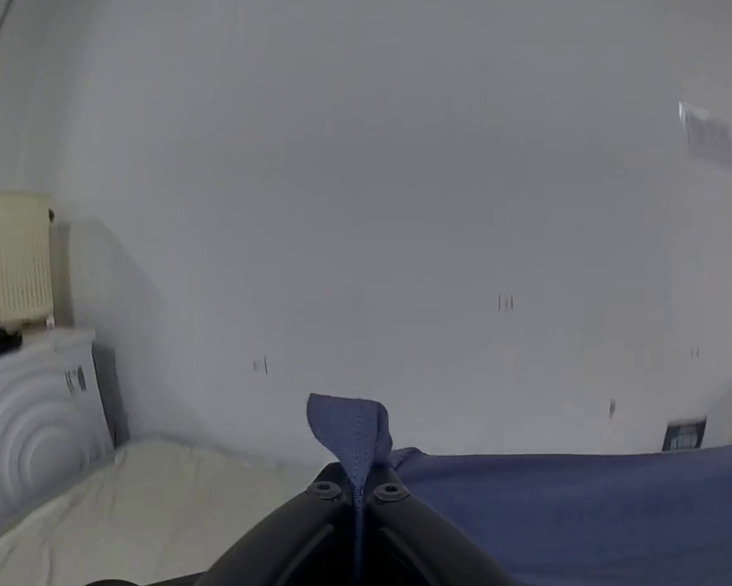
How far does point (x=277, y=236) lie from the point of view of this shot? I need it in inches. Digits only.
35.3
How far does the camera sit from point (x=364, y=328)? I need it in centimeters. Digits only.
87.8
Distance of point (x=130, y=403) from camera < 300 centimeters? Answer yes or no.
Yes
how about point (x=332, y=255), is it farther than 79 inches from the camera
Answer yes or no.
No
